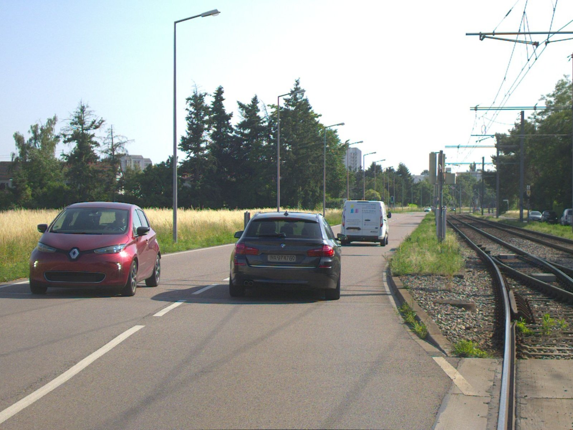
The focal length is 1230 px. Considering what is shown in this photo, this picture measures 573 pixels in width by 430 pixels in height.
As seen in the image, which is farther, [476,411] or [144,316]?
[144,316]

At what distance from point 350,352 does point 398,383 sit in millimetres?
2281

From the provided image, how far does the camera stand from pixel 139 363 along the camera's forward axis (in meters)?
11.6

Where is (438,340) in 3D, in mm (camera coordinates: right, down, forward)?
(1761, 1448, 14224)

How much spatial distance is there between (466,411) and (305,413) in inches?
49.2

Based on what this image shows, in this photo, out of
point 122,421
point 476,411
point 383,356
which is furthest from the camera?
point 383,356

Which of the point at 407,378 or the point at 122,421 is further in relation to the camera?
the point at 407,378

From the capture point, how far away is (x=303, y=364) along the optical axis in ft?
38.6

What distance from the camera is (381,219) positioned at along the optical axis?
52433mm

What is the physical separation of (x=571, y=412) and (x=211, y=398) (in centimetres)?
272

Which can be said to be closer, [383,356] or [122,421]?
[122,421]

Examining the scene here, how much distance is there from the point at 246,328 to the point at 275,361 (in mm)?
3412

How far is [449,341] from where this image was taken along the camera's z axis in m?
13.9

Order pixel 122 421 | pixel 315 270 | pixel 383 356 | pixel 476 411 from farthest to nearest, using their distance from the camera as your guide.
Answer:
pixel 315 270 > pixel 383 356 > pixel 476 411 > pixel 122 421

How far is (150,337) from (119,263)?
21.8ft

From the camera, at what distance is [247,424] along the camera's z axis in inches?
332

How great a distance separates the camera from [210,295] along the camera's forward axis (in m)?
20.8

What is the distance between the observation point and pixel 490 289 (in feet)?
84.1

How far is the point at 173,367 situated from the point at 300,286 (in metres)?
8.04

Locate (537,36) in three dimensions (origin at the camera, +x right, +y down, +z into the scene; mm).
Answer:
(6015, -4271, 29472)

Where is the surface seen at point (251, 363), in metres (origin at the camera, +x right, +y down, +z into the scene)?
(-0.33, 1.41, 11.69)

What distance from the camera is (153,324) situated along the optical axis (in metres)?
15.4

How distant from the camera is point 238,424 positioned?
27.6 ft
